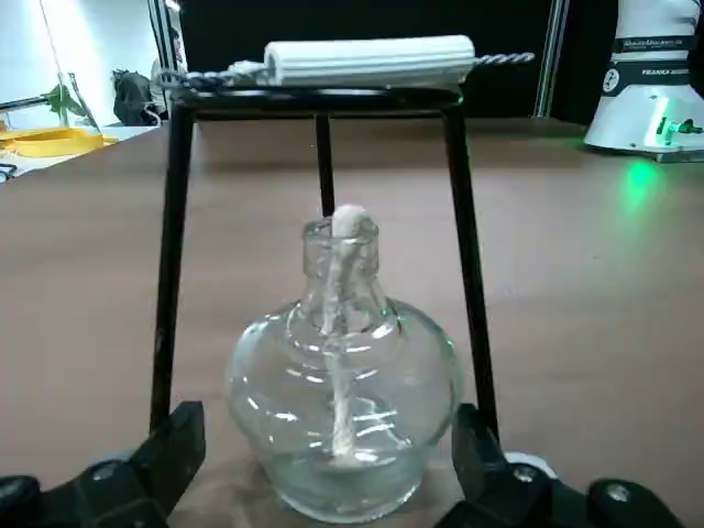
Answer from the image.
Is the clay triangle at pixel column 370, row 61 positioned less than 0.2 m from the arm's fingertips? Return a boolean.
true
